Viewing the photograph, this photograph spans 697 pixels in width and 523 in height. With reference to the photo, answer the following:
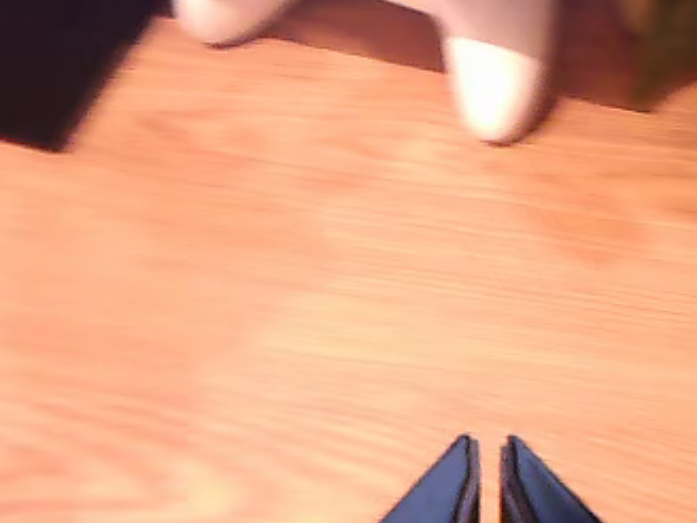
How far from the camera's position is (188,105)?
1.345 feet

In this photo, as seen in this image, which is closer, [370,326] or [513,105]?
[370,326]

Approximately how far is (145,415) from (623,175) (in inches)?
7.70

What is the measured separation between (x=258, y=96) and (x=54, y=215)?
9.3 centimetres

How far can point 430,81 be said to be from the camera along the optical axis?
1.331ft

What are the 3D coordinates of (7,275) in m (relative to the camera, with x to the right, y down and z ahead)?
(-0.122, 0.005, 0.369)

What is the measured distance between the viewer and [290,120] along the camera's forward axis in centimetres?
40.0

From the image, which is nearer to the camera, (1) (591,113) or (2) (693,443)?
(2) (693,443)

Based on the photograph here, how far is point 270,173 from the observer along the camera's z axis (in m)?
0.385

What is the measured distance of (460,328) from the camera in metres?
0.335

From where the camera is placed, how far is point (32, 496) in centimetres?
31.8

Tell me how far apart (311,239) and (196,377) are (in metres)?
0.067

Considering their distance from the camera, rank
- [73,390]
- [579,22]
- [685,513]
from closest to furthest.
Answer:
[685,513] → [73,390] → [579,22]

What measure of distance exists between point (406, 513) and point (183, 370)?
240 mm

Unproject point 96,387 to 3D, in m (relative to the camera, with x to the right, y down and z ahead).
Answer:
(-0.083, 0.042, 0.338)

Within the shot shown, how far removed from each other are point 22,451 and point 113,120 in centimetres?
14.4

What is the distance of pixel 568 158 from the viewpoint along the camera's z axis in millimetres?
374

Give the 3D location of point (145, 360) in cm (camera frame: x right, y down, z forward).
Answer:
(-6.8, 3.4, 34.2)

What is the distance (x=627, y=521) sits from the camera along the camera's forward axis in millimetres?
290

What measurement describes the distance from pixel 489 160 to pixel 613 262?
0.067 metres

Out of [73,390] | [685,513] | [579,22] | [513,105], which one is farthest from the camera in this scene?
[579,22]

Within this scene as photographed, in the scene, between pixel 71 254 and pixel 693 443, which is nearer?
pixel 693 443

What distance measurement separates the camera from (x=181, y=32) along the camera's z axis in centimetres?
43.6
